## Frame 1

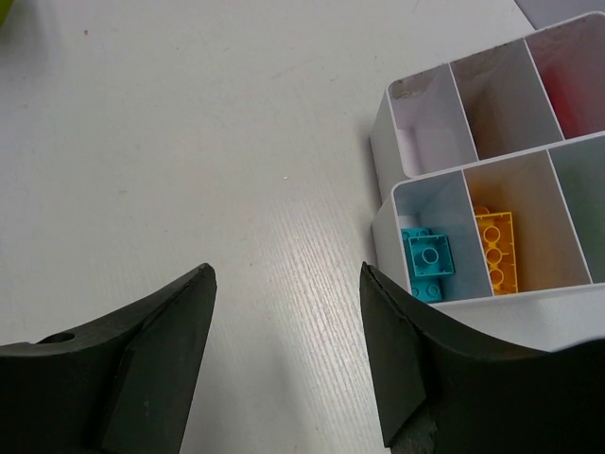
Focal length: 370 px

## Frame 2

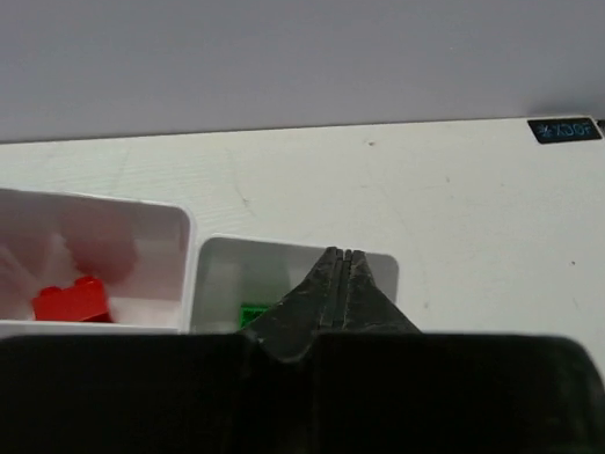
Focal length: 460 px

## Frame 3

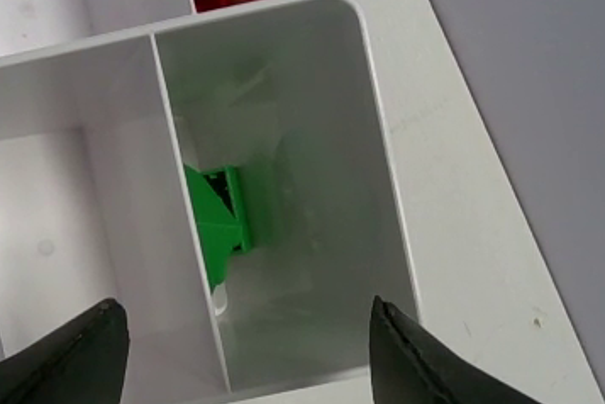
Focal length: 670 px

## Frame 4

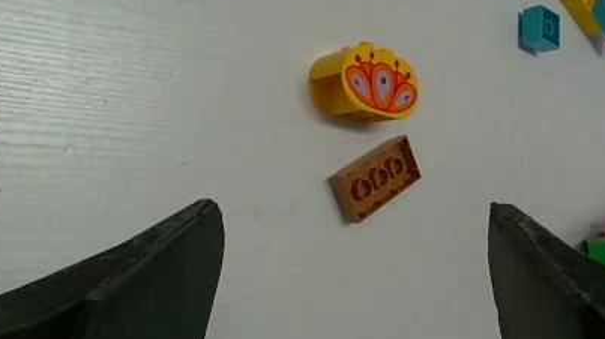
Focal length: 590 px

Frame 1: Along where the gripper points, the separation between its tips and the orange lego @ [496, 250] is 3.3 inches.
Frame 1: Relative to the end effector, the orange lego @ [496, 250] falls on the right.
